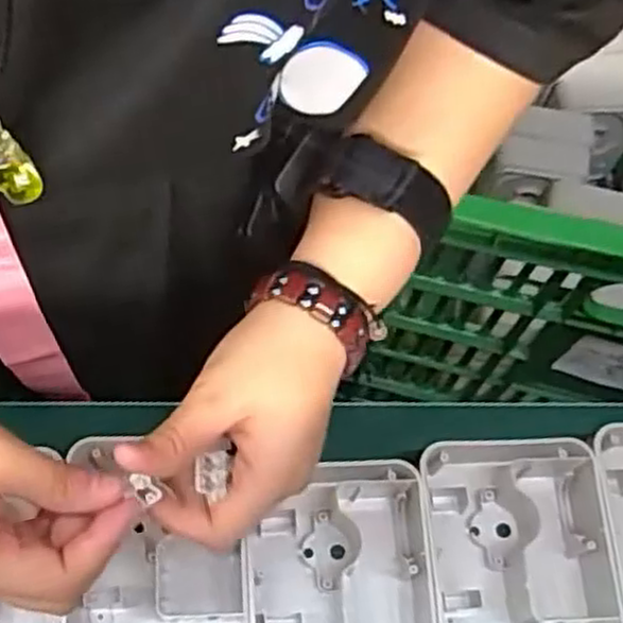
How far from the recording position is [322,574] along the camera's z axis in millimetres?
427

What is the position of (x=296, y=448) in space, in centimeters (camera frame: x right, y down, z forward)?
(-0.7, 5.4, 29.5)

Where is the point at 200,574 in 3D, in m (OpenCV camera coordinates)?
(-0.066, 0.155, 0.434)

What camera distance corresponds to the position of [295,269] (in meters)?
0.32

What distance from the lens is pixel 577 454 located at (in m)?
0.45

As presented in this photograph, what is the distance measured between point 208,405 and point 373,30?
0.456ft

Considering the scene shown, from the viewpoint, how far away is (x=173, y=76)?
23.7 cm

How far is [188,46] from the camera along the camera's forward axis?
228 millimetres

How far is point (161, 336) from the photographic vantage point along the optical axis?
16.28 inches

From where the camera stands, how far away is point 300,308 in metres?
0.31

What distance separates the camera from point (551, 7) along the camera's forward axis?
1.028 ft

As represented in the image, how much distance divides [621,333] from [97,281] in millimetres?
356

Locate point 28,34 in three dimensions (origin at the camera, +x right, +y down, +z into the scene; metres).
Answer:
(-0.078, -0.072, 0.221)

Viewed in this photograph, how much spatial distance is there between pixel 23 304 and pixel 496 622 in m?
0.30

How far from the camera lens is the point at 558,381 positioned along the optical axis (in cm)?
63.0
